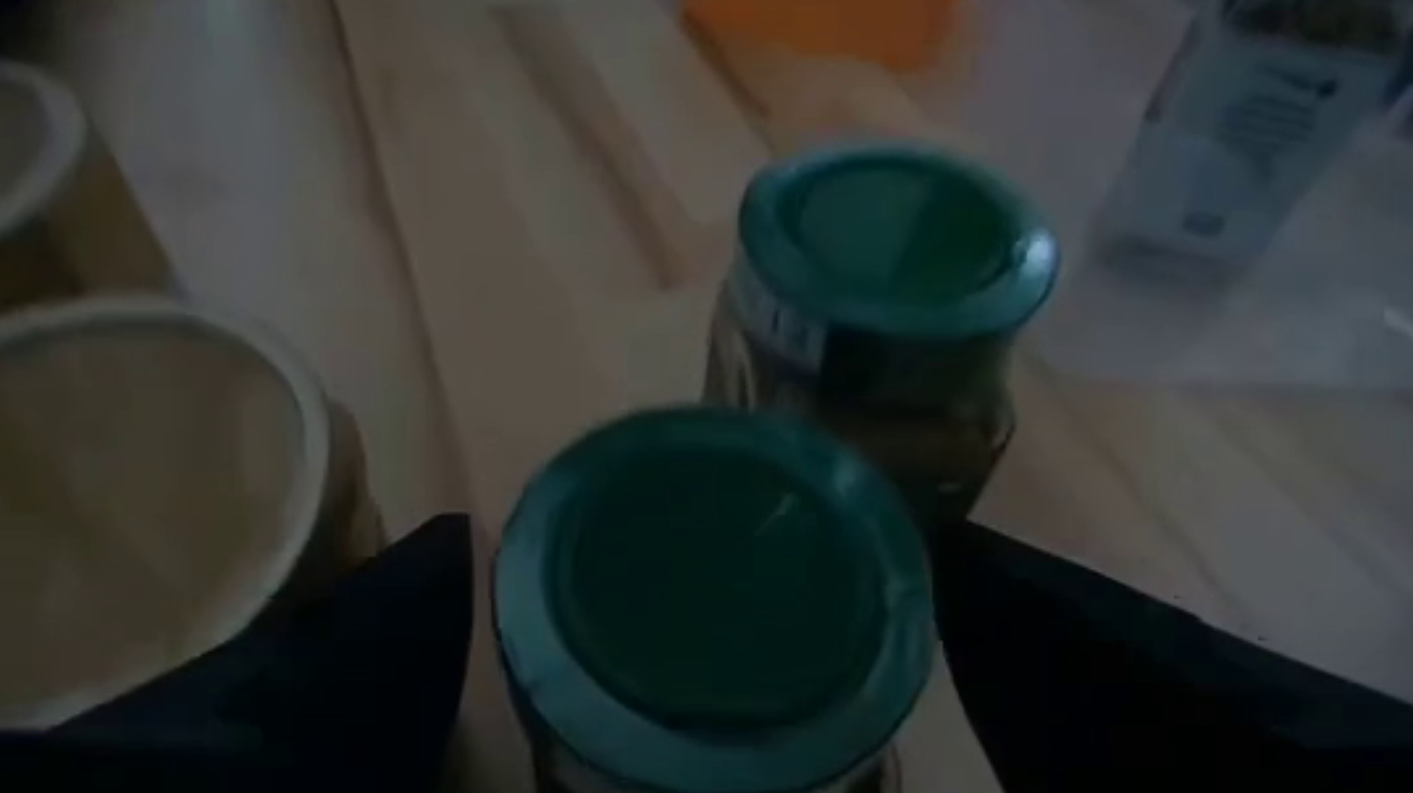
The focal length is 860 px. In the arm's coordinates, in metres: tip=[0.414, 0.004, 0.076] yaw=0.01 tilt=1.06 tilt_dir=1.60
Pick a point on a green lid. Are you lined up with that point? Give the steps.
Green lid: pixel (713, 592)
Going straight down, the gripper lands at: (717, 550)
Offset right in the picture ≈ -0.002 m
Offset up in the picture ≈ -0.017 m
Picture right, in the arm's axes = (cos(yaw), sin(yaw)) = (cos(0.01), sin(0.01)) = (1.000, 0.010)
Picture up, in the arm's axes = (-sin(yaw), cos(yaw)) = (-0.010, 1.000)
Move = offset right · picture right + offset up · picture up = -0.002 · (1.000, 0.010) + (-0.017) · (-0.010, 1.000) = (-0.002, -0.017) m
New position = tip + move = (0.414, 0.004) + (-0.002, -0.017) = (0.412, -0.013) m
Distance to move = √((-0.002)² + (-0.017)²) = 0.017 m
Lined up (within 0.02 m)? 0.017 < 0.02, so yes
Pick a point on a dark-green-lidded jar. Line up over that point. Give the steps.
Dark-green-lidded jar: pixel (899, 256)
Going straight down, the gripper lands at: (717, 550)
Offset right in the picture ≈ 0.026 m
Offset up in the picture ≈ 0.035 m
Picture right, in the arm's axes = (cos(yaw), sin(yaw)) = (cos(0.01), sin(0.01)) = (1.000, 0.010)
Picture up, in the arm's axes = (-sin(yaw), cos(yaw)) = (-0.010, 1.000)
Move = offset right · picture right + offset up · picture up = 0.026 · (1.000, 0.010) + 0.035 · (-0.010, 1.000) = (0.026, 0.035) m
New position = tip + move = (0.414, 0.004) + (0.026, 0.035) = (0.440, 0.039) m
Distance to move = √(0.026² + 0.035²) = 0.044 m
Lined up before the move (within 0.02 m)? 0.044 ≥ 0.02, so no
